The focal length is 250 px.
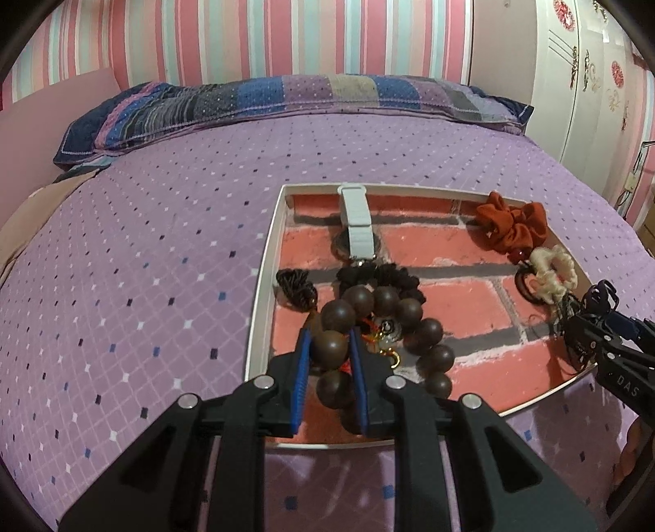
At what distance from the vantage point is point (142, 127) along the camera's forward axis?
0.649 meters

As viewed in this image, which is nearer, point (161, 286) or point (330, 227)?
point (161, 286)

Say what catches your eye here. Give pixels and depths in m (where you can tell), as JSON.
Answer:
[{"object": "brown wooden bead bracelet", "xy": [385, 303]}, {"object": "white-rimmed tray", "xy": [262, 287], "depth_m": 0.163}]

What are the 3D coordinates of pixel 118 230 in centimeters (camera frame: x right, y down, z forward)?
(-31.7, -5.8, 28.2)

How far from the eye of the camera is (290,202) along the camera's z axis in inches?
10.63

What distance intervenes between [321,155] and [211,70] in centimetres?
128.8

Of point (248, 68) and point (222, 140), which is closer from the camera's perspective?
point (222, 140)

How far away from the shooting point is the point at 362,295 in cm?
14.3

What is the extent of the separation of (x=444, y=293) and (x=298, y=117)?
0.730m

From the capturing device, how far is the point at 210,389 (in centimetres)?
14.1

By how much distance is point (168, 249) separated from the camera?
24.3 cm

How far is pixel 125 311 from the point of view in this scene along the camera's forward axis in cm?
18.1

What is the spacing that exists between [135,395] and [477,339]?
262mm

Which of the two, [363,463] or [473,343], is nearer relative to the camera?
[363,463]

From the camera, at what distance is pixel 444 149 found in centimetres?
48.7

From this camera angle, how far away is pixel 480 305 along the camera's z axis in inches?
7.34

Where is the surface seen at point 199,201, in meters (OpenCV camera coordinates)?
(-0.181, -0.095, 0.316)

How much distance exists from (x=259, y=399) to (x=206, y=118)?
916 millimetres
